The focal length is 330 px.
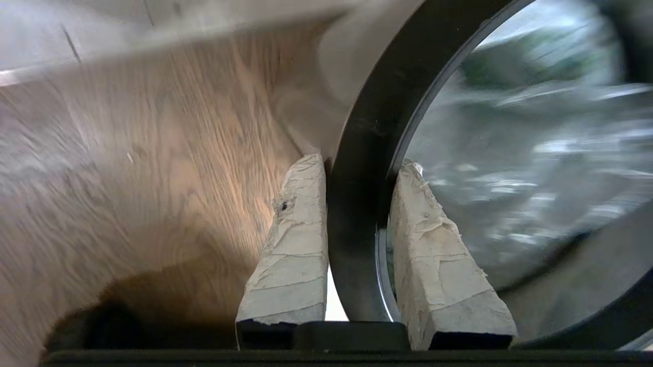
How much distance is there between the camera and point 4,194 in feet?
1.50

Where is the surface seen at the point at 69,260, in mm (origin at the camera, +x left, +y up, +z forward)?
(404, -117, 506)

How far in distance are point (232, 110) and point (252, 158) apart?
0.247ft

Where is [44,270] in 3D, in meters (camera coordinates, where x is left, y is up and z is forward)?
(0.443, -0.134, 0.506)

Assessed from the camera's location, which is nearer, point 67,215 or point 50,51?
point 50,51

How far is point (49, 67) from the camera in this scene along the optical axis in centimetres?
41.5

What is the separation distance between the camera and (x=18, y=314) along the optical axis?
0.52 metres

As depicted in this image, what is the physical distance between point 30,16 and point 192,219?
1.056 ft

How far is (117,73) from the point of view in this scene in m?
0.43

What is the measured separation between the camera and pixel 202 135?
1.557ft

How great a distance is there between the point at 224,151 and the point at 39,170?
0.26 metres

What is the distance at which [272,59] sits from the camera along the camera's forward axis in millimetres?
456

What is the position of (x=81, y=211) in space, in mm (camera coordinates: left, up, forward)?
(367, -39, 483)

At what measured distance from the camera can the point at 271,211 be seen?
53.3 cm

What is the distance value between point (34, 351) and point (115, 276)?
0.664 feet

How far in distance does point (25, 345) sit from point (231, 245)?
388 millimetres

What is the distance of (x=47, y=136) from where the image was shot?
44.1 centimetres

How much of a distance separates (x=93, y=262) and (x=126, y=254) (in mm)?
53

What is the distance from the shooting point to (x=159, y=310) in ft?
1.84

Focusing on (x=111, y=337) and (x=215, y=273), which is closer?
(x=111, y=337)

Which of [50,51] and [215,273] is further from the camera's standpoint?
[215,273]
